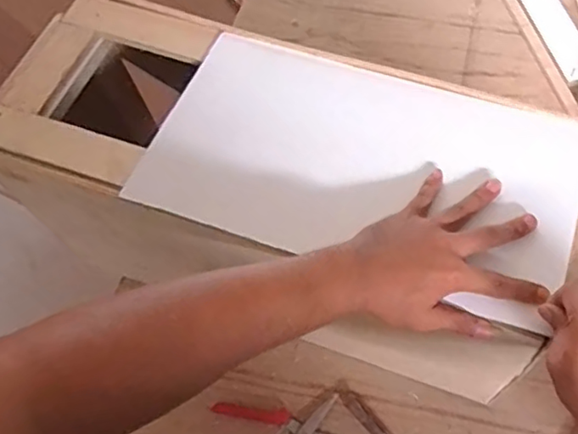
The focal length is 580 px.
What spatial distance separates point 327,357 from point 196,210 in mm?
330

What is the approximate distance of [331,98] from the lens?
601 mm

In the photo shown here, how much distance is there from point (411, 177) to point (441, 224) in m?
0.069

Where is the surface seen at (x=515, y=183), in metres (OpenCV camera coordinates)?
(0.220, -0.033, 0.544)

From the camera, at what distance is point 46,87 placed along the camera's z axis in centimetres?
66.4

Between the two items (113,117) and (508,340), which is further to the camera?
(113,117)

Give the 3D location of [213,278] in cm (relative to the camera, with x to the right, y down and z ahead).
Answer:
(-5.0, 4.2, 40.9)

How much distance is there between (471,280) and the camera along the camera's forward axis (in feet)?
1.533

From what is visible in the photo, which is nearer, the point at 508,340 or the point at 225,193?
the point at 508,340

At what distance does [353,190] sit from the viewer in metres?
0.557

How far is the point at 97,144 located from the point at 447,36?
25.92 inches

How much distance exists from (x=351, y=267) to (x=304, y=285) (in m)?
0.046

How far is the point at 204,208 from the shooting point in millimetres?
563

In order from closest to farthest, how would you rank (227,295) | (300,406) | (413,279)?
(227,295)
(413,279)
(300,406)

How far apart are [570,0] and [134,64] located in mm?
757

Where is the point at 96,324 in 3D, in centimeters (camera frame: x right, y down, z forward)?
(-11.2, 6.4, 36.5)

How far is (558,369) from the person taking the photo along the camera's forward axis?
0.400m

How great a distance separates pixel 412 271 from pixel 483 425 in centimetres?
36.4

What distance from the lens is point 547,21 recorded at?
993 millimetres

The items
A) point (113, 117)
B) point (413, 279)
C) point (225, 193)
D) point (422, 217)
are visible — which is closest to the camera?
point (413, 279)

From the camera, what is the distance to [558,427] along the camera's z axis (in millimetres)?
696

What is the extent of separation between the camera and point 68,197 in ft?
2.200

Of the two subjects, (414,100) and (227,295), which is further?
(414,100)
